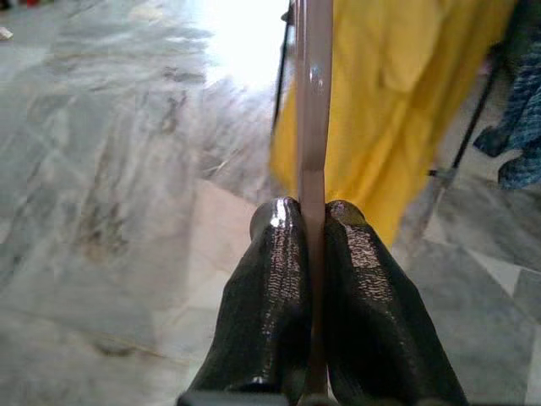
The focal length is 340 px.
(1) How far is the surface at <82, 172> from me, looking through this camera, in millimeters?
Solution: The surface at <82, 172> sits about 983 millimeters away.
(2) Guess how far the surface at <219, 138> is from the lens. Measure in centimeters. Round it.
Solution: Somewhere near 109 centimeters.
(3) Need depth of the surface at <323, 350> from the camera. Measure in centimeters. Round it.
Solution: Around 7 centimeters.
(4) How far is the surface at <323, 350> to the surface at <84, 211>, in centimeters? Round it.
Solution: My estimate is 98 centimeters.
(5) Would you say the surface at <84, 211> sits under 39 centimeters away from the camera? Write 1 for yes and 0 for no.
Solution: 0
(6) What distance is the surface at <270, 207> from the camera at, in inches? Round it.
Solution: I'd estimate 3 inches.
